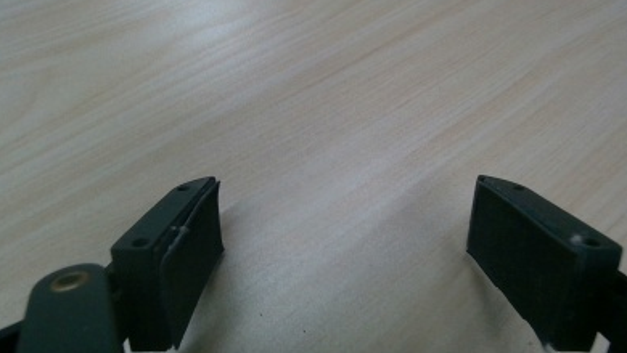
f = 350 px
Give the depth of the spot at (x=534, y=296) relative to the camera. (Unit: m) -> Approximately 0.074 m.
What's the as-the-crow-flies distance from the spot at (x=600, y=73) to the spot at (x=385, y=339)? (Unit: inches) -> That's roughly 6.4 in.
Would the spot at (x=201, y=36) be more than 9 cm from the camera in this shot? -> Yes.
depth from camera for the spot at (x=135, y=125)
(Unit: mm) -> Estimated at 131 mm.
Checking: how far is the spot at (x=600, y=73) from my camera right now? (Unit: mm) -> The camera is 164 mm from the spot at (x=600, y=73).
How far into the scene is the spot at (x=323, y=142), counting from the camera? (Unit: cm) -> It's about 13.5 cm away.
